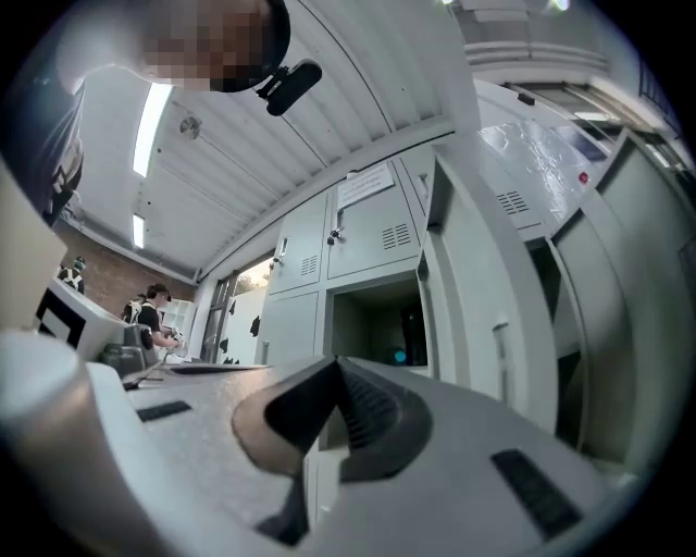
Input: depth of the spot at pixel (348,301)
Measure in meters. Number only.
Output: 0.51
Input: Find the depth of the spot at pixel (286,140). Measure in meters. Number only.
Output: 1.25
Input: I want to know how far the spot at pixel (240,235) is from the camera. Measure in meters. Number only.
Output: 2.30
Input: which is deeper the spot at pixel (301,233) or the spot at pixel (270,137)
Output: spot at pixel (270,137)
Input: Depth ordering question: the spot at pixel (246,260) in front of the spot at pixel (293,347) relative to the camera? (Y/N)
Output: N.
